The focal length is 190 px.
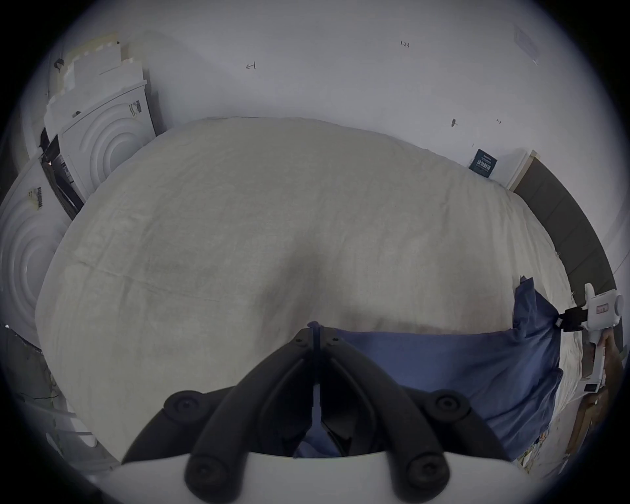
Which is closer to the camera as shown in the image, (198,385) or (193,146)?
(198,385)

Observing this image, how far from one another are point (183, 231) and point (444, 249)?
47.1 centimetres

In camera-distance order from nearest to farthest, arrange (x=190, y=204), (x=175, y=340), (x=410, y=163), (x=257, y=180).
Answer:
(x=175, y=340) < (x=190, y=204) < (x=257, y=180) < (x=410, y=163)

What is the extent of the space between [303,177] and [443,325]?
1.235ft

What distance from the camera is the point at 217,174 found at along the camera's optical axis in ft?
1.193

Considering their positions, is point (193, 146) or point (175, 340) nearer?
point (175, 340)

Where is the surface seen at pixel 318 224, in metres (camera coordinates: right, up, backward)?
(0.006, 0.045, -0.299)

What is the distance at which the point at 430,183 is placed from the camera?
0.448m

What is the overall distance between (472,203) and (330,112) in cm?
69.4

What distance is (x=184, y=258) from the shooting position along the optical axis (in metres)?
0.239

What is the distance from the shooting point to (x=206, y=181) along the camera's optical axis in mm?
347

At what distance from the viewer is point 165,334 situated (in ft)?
0.576

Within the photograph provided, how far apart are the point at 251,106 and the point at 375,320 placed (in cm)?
100.1

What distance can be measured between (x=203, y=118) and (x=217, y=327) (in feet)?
3.356

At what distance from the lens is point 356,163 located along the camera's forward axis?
0.446 m

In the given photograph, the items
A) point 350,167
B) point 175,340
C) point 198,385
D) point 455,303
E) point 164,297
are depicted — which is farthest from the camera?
point 350,167

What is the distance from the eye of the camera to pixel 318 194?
0.345 metres

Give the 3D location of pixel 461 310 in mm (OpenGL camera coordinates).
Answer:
(236, -94, -231)

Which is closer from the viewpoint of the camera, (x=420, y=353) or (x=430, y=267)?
(x=420, y=353)

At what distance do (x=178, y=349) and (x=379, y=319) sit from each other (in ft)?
0.848

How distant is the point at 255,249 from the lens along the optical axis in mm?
260

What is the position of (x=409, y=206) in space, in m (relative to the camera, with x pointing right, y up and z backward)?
(0.202, 0.098, -0.359)

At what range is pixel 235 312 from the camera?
0.208 m
